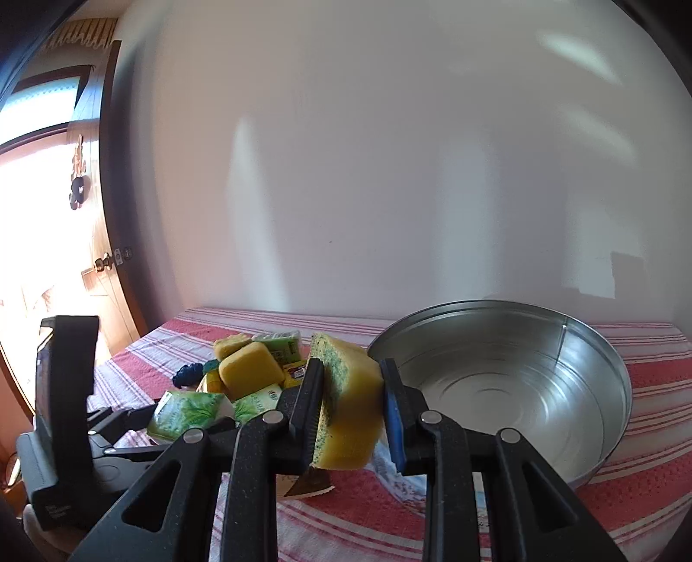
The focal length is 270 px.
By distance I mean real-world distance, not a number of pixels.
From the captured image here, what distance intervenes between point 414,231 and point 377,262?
7.8 cm

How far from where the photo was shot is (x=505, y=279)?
33.2 centimetres

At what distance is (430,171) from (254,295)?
17.27 inches

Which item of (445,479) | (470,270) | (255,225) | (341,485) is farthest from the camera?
(255,225)

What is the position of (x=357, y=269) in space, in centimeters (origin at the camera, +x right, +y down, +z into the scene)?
(2.9, -3.8, 44.1)

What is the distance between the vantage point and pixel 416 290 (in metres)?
0.41

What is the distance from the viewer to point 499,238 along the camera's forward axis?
1.038 feet

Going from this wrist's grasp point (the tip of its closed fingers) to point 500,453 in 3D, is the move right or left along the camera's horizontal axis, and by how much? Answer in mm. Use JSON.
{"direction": "right", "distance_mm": 46}

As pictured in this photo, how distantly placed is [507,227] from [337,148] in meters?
0.27

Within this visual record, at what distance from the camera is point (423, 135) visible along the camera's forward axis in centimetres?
30.8

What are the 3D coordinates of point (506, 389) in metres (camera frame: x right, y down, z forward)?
(0.168, 0.097, 0.222)

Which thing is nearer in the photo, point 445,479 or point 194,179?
point 445,479

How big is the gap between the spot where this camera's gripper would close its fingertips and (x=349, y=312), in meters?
0.35

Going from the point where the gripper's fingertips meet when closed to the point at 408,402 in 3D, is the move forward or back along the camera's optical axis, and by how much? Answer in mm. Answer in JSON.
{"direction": "back", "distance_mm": 42}

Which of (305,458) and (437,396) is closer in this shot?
(305,458)

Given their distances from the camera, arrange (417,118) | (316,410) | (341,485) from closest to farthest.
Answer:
1. (316,410)
2. (341,485)
3. (417,118)

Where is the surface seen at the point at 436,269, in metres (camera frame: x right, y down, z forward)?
(0.142, -0.035, 0.379)

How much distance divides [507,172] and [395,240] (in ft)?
0.64

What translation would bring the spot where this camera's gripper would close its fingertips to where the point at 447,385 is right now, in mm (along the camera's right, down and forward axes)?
(111, 60, 124)

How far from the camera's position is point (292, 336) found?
0.32 metres

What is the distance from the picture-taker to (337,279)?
0.47 m

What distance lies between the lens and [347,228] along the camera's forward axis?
0.42 m

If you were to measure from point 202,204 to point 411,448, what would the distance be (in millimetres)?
652

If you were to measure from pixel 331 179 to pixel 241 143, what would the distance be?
0.22 metres

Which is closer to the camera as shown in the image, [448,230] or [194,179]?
[448,230]

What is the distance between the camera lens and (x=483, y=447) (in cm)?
6.4

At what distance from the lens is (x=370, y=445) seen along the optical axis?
10.2 cm
